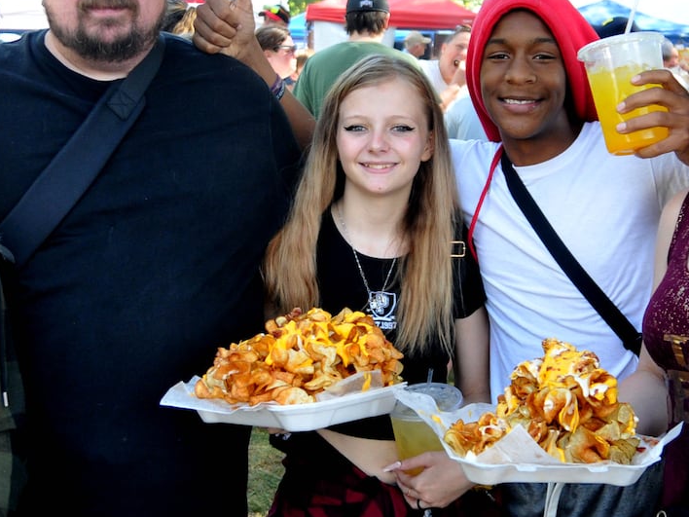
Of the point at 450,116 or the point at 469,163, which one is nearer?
the point at 469,163

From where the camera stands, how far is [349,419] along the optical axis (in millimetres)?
2447

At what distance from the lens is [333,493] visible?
8.98 feet

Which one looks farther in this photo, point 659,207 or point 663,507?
point 659,207

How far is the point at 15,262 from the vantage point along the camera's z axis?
2.55m

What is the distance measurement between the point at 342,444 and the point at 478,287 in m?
0.60

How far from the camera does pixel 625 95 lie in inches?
105

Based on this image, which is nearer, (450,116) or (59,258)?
(59,258)

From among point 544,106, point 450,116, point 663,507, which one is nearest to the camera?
point 663,507

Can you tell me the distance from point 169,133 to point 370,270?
643 mm

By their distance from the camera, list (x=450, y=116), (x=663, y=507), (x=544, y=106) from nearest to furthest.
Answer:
(x=663, y=507)
(x=544, y=106)
(x=450, y=116)

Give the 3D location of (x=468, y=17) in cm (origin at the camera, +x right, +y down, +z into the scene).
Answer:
(218, -424, 1849)

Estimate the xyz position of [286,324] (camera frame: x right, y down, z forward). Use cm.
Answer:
(-14, 16, 253)

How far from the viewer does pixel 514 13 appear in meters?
2.98

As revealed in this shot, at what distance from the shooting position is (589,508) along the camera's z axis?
2735 millimetres

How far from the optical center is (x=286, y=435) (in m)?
2.86

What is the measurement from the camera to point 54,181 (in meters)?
2.59

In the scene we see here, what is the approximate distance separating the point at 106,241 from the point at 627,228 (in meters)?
1.39

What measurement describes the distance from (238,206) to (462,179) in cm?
70

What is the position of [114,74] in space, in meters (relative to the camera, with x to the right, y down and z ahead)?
(-0.61, -0.49, 2.77)

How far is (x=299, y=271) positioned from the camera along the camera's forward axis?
110 inches

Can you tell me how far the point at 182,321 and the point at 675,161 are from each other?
1455mm

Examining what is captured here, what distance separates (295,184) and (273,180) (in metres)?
0.12
